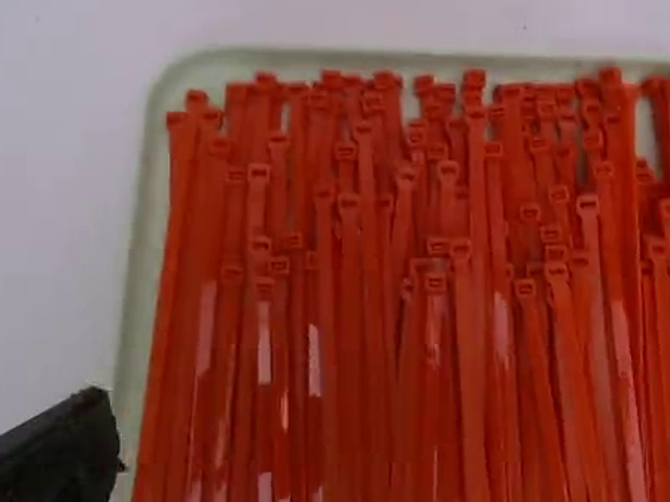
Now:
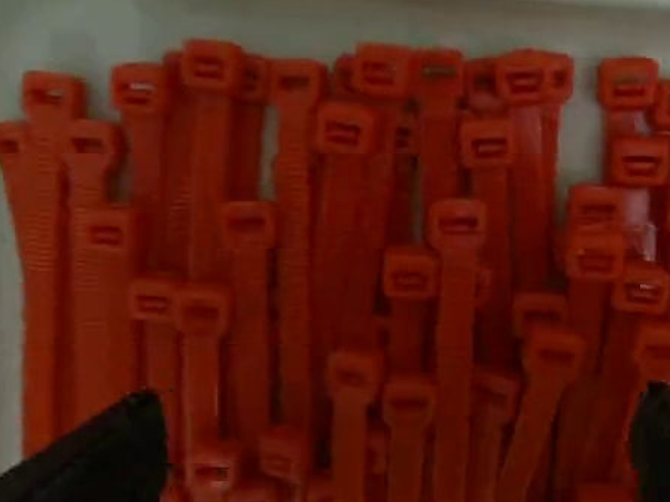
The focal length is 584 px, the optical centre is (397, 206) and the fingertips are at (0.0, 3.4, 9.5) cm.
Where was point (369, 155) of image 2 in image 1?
[327, 111]
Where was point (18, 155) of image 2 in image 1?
[179, 124]
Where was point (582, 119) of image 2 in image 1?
[411, 100]
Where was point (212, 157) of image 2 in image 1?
[263, 118]
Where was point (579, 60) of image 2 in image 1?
[407, 78]
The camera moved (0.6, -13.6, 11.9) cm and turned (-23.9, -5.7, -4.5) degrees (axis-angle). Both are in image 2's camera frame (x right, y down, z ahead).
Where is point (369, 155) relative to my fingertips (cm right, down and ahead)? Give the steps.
Match in image 1: (327, 111)
Lens distortion: small
With the camera's turn undone = (327, 111) rotated by (23.9, 5.7, 4.5) degrees = (399, -178)
Disparity in y = -178 − 155 = -333 px
Pixels from centre = -178 − 206 = -384 px
Depth = (focal length × move down − pixels from centre × move ahead) ÷ disparity = (584 × (-13.6) − (-384) × 11.9) ÷ (-333) = (-7942.4 − (-4569.6)) ÷ (-333) = -3372.8 ÷ (-333) = 10.1 cm
Right of the camera = (x − centre x) × depth ÷ focal length = (369 − 397) × 10.1 ÷ 584 = -0.5 cm
Down from the camera = (y − centre y) × depth ÷ focal length = (155 − 206) × 10.1 ÷ 584 = -0.9 cm
Offset = (right, down, depth) − fingertips = (-0.5, -0.9, 10.1) − (0.0, 3.4, 9.5) = (-0.5, -4.3, 0.6) cm
Between the fingers? no
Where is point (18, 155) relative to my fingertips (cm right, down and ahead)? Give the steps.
Match in image 1: (179, 124)
Lens distortion: small
With the camera's turn undone = (179, 124) rotated by (23.9, 5.7, 4.5) degrees = (231, -167)
Disparity in y = -167 − 155 = -322 px
Pixels from centre = -167 − 206 = -373 px
Depth = (focal length × move down − pixels from centre × move ahead) ÷ disparity = (584 × (-13.6) − (-373) × 11.9) ÷ (-322) = (-7942.4 − (-4438.7)) ÷ (-322) = -3503.7 ÷ (-322) = 10.9 cm
Right of the camera = (x − centre x) × depth ÷ focal length = (18 − 397) × 10.9 ÷ 584 = -7.1 cm
Down from the camera = (y − centre y) × depth ÷ focal length = (155 − 206) × 10.9 ÷ 584 = -1.0 cm
Offset = (right, down, depth) − fingertips = (-7.1, -1.0, 10.9) − (0.0, 3.4, 9.5) = (-7.1, -4.4, 1.4) cm
Between the fingers? no
